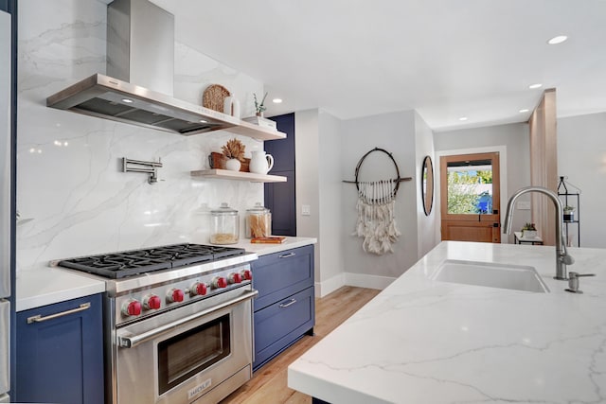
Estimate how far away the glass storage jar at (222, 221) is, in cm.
260.7
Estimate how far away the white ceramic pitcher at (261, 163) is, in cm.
284.6
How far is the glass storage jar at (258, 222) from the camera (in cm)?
292.8
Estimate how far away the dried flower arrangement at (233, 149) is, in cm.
272.5
